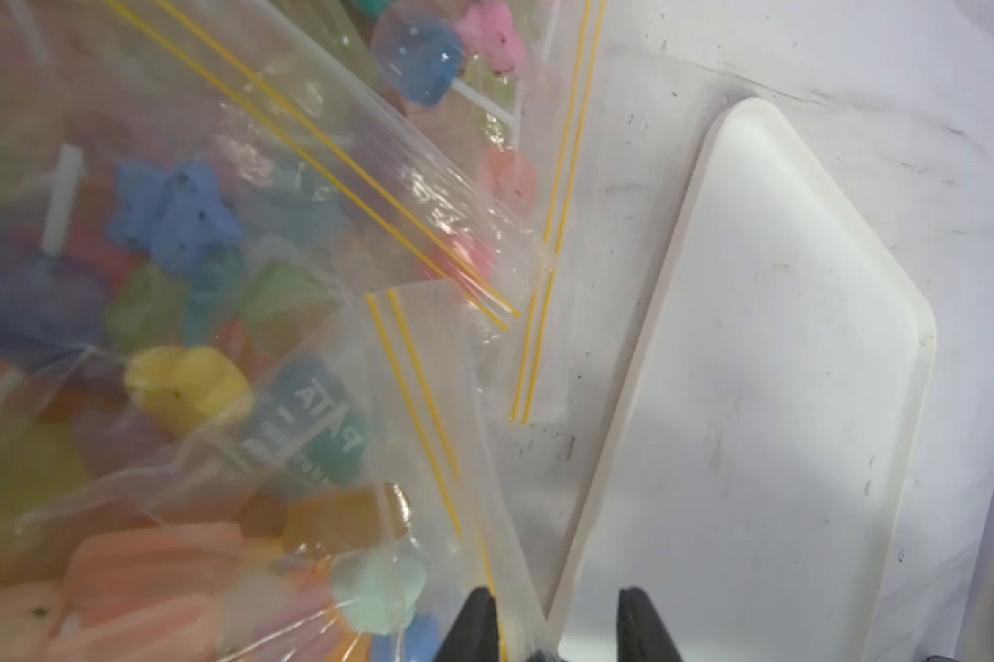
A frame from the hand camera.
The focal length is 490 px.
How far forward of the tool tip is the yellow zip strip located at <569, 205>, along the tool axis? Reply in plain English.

The gripper's remaining advance to be level with the yellow zip strip located at <569, 205> is 11.5 cm.

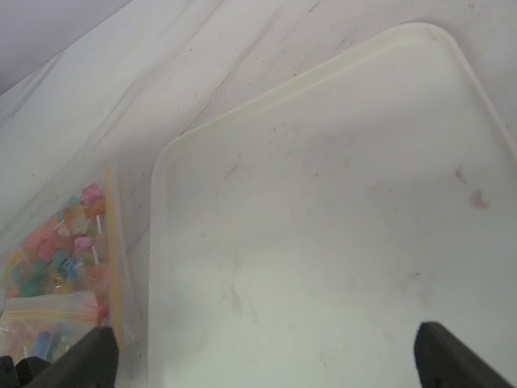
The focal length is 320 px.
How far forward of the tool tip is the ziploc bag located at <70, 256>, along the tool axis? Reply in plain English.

The gripper's remaining advance to be level with the ziploc bag located at <70, 256> is 19.0 cm.

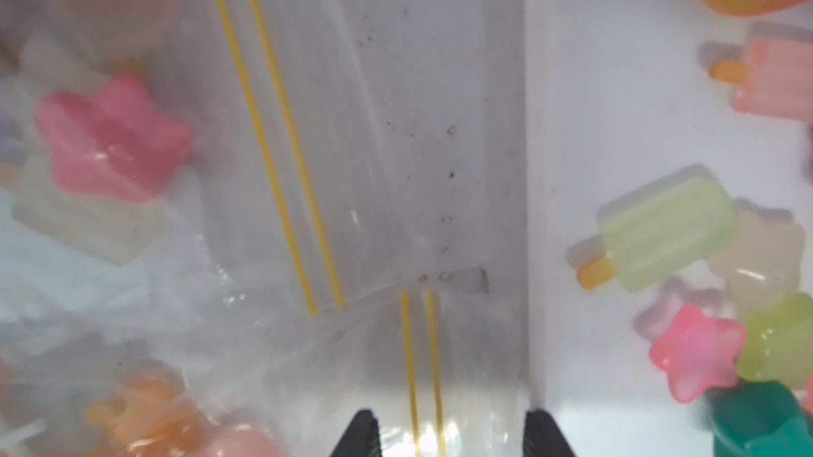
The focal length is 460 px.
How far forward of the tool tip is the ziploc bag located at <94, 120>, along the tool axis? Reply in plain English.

The gripper's remaining advance to be level with the ziploc bag located at <94, 120> is 1.6 cm.

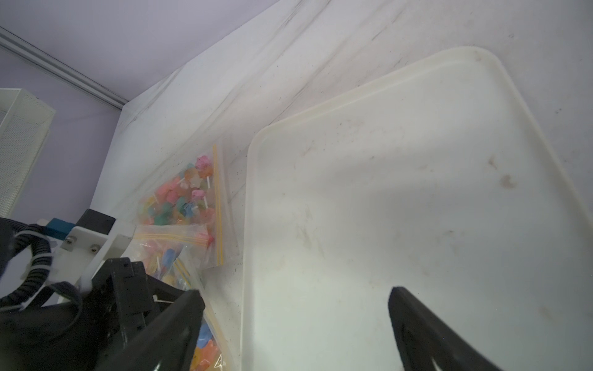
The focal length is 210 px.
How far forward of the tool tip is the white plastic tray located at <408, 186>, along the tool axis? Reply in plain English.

The gripper's remaining advance to be level with the white plastic tray located at <408, 186> is 10.5 cm.

